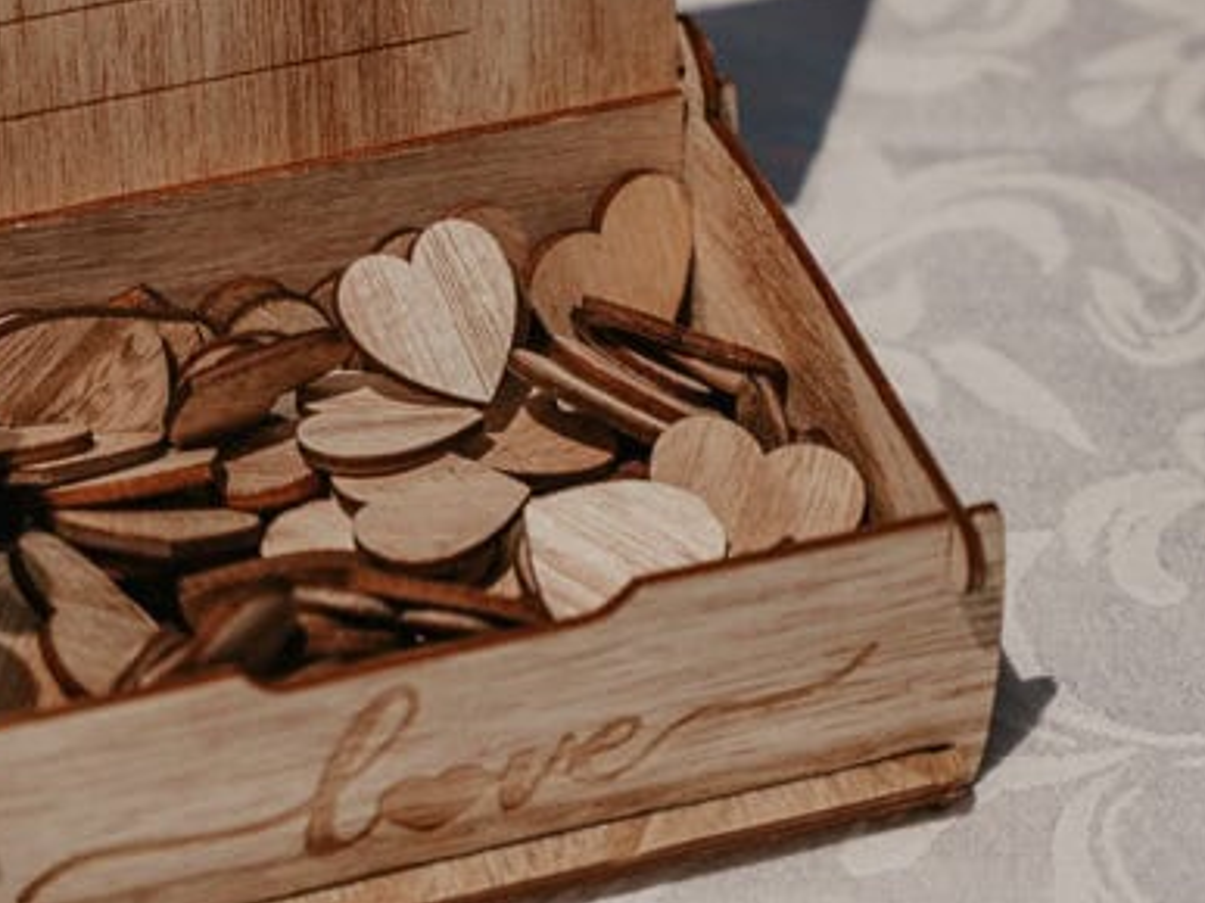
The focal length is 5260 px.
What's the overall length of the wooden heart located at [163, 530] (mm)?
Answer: 28
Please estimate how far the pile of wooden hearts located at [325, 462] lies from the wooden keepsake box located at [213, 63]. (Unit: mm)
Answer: 66
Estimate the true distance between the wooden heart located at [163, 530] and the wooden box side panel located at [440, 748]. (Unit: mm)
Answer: 61
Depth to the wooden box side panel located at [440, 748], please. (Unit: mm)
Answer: 718
